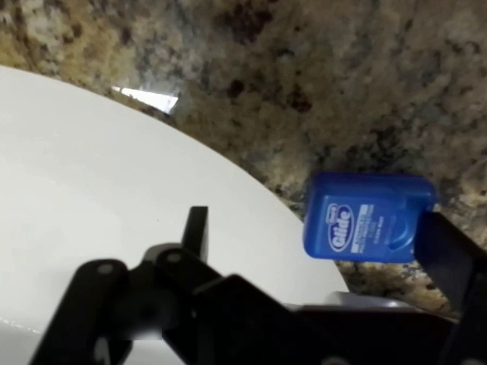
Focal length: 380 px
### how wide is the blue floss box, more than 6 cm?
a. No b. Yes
a

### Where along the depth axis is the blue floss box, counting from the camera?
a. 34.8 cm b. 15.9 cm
b

